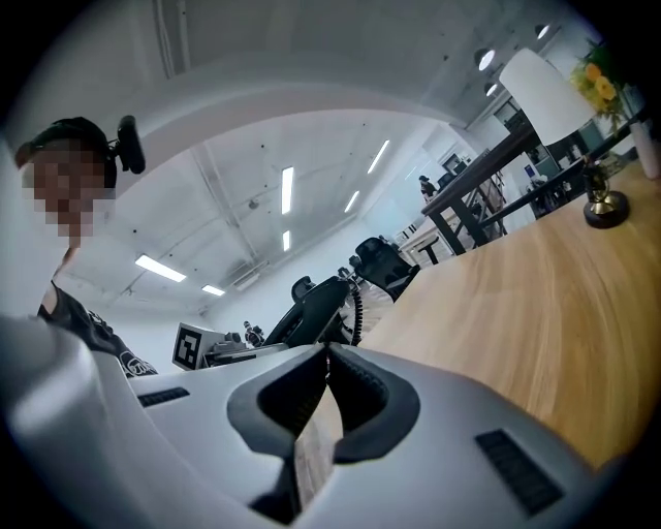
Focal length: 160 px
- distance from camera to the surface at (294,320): 0.2m.
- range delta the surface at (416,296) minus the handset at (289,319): 0.4m.
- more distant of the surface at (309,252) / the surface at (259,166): The surface at (309,252).
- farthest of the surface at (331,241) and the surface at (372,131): The surface at (331,241).
